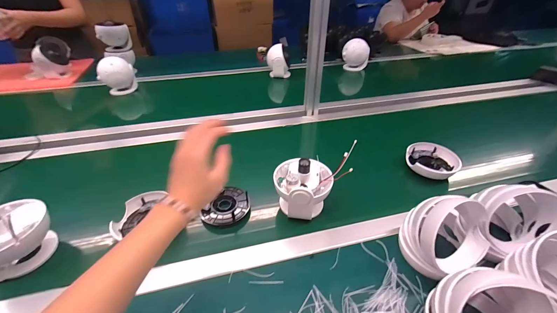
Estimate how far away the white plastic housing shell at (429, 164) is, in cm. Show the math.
Opposite edges: (405, 151), (461, 168)
Physical size ≈ 14.1 cm
Apparent size = sqrt((461 - 405)^2 + (168 - 151)^2) = 59 px
Focal length ≈ 250 px
Distance = focal length * physical size / apparent size = 250 * 14.1 / 59 = 59.7 cm
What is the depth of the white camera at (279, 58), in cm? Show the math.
Opposite edges: (276, 43), (283, 78)
Physical size ≈ 15.8 cm
Apparent size = sqrt((283 - 276)^2 + (78 - 43)^2) = 36 px
Distance = focal length * physical size / apparent size = 250 * 15.8 / 36 = 109.7 cm
